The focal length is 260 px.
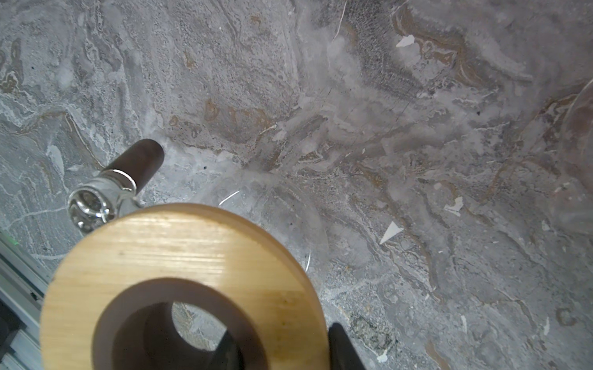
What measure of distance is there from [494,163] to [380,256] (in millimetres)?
102

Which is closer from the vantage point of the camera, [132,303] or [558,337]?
[132,303]

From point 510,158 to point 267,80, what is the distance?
186 millimetres

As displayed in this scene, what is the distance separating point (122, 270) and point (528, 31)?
269mm

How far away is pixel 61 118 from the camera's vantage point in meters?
0.23

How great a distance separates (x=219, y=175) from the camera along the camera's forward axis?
214 mm

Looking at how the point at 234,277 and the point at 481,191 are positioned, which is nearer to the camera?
the point at 234,277

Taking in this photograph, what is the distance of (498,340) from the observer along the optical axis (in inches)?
7.87

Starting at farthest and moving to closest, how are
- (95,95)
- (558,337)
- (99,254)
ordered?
(95,95) > (558,337) > (99,254)

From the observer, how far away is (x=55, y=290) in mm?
74

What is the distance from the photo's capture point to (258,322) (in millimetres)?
78

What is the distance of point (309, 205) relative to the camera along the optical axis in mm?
208

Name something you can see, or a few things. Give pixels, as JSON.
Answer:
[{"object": "clear glass dripper", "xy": [271, 211]}]

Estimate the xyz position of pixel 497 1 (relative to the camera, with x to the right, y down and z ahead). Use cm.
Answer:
(13.8, -11.8, 19.0)

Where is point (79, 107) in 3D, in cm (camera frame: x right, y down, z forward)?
(-19.3, -6.5, 22.3)

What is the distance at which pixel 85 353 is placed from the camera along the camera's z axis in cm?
7.8

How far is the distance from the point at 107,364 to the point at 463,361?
23.5 cm

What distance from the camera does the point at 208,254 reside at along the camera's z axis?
76 millimetres
